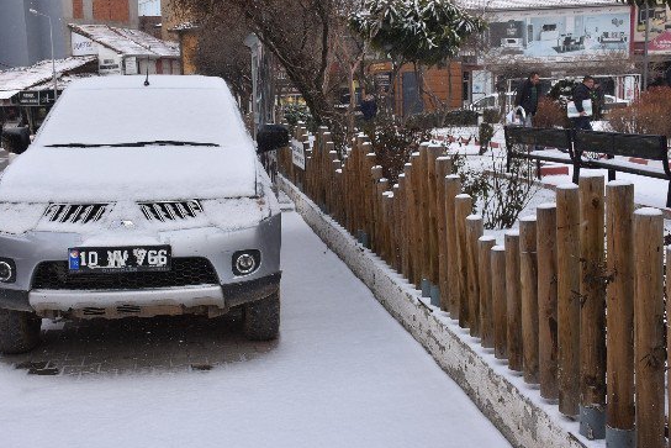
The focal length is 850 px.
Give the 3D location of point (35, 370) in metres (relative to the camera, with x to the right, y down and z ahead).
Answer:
(-1.79, 0.88, 5.02)

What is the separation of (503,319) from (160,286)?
1.99m

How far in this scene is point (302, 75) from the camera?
13468 millimetres

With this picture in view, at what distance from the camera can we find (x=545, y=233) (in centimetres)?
330

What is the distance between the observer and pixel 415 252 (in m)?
5.60

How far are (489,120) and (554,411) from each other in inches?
1041

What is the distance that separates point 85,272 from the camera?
15.5ft

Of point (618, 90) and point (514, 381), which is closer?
point (514, 381)

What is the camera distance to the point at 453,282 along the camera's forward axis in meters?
4.67

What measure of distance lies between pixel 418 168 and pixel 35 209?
2321 mm

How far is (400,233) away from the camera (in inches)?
237

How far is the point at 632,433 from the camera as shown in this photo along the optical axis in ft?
9.47

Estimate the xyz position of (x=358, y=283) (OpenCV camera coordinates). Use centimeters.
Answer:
(19, 50, 719)

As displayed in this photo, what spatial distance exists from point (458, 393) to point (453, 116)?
3166 cm

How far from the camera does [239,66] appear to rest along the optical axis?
147ft

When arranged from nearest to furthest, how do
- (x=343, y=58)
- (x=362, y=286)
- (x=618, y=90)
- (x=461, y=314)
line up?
(x=461, y=314) → (x=362, y=286) → (x=343, y=58) → (x=618, y=90)

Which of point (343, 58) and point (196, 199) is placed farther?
point (343, 58)

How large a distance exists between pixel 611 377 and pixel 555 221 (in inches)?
25.7

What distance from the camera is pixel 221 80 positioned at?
24.2 ft

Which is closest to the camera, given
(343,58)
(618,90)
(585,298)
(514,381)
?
(585,298)

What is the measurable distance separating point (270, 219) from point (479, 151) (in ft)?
45.5

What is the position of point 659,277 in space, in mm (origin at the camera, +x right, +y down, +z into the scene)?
(990, 162, 2640)
